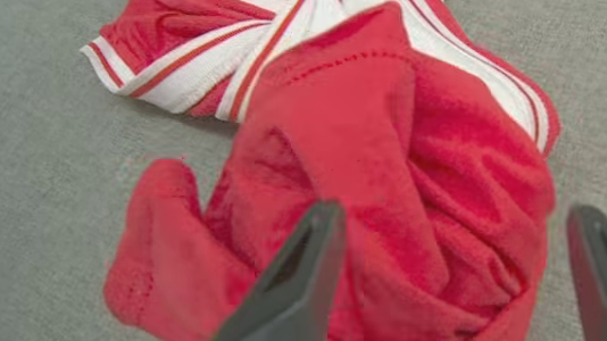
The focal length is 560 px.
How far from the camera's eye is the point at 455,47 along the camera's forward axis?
0.199 m

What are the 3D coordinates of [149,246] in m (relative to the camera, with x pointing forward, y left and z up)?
(0.175, 0.043, -0.022)

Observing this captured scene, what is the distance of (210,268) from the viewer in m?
0.152

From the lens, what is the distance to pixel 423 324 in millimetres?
129

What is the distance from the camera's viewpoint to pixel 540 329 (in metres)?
0.181

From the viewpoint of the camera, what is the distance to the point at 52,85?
1.049 ft

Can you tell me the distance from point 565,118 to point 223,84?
0.143 meters

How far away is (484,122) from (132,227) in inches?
4.27

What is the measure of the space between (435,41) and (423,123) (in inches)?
2.73

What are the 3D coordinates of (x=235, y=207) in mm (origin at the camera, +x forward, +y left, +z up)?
(156, 17, -10)

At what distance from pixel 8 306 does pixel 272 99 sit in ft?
0.600

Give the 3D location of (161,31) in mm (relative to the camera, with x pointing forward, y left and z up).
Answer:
(295, 67, 69)

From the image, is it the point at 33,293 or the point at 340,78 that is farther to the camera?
the point at 33,293

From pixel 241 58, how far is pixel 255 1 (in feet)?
0.176

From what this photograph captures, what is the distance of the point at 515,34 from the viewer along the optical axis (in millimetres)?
245

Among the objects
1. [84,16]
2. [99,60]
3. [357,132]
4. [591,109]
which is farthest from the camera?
[84,16]

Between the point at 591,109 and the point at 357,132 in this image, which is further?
the point at 591,109

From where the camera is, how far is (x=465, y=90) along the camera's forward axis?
138mm

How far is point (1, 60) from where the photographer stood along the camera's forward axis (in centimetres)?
34.3

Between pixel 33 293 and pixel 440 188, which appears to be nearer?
pixel 440 188

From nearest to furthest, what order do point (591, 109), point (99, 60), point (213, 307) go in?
point (213, 307) → point (591, 109) → point (99, 60)

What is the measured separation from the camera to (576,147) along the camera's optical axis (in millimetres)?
207

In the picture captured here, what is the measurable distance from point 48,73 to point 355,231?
0.825 feet
